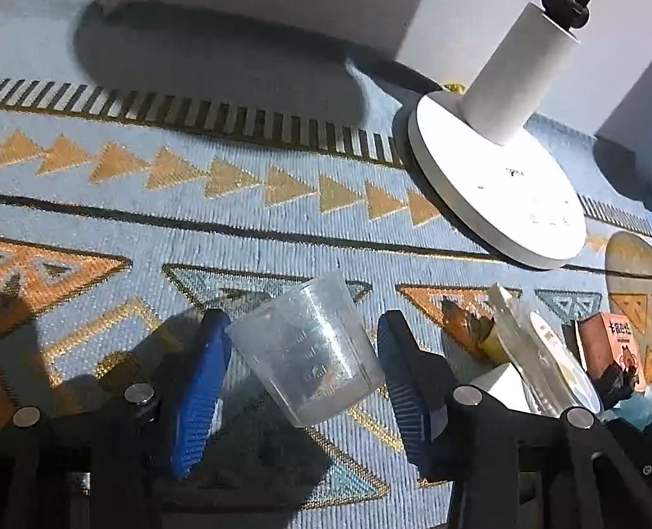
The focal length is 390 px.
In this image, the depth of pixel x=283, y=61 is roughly 0.24 meters.
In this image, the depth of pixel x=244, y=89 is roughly 0.21 meters.
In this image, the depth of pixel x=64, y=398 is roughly 0.10 meters.
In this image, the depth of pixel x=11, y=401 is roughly 0.09 meters.
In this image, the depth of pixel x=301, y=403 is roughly 0.11 meters.
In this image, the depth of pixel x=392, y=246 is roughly 0.19 meters.
